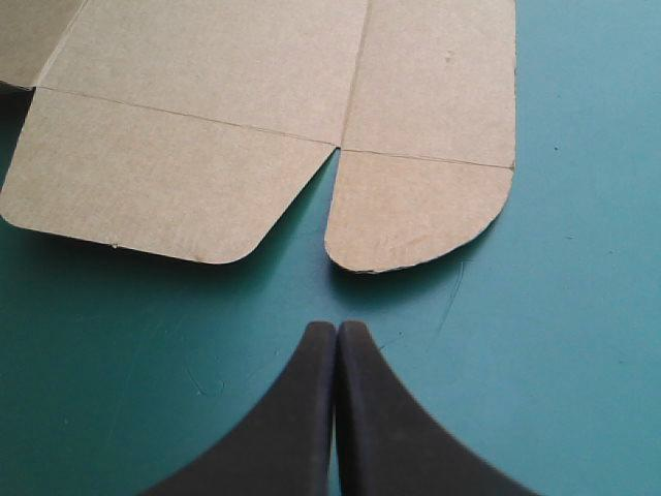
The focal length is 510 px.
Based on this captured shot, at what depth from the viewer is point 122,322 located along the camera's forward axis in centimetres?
24.8

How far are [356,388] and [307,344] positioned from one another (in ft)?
0.061

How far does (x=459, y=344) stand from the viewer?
23.5 cm

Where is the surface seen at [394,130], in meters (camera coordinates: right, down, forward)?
(0.038, -0.054, 0.297)

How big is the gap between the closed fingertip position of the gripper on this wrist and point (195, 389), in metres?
0.131

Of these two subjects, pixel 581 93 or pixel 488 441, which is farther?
pixel 581 93

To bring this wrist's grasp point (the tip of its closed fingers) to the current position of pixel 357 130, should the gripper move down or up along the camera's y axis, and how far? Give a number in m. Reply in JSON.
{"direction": "up", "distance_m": 0.087}

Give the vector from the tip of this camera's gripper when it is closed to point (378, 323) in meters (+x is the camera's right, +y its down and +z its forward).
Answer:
(0.022, 0.015, 0.119)

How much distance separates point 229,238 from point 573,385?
171 mm

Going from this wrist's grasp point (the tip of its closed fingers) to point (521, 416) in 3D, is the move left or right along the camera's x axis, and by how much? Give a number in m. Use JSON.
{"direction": "right", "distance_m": 0.080}

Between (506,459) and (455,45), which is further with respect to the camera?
(455,45)

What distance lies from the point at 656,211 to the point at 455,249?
10.5 cm

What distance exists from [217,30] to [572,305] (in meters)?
0.271

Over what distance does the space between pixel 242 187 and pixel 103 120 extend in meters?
0.098

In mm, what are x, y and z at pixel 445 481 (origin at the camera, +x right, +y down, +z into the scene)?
(14, 31, 62)

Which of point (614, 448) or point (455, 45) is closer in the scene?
point (614, 448)

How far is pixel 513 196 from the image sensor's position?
0.273 metres

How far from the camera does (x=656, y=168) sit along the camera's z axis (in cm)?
27.7

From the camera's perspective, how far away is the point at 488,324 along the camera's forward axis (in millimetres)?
238

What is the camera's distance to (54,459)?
0.218 metres

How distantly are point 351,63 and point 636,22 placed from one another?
7.41 inches

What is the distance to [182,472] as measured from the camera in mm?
63

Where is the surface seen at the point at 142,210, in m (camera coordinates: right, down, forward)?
(-0.098, -0.007, 0.269)

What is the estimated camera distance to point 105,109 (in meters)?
0.307

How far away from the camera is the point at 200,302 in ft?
0.824
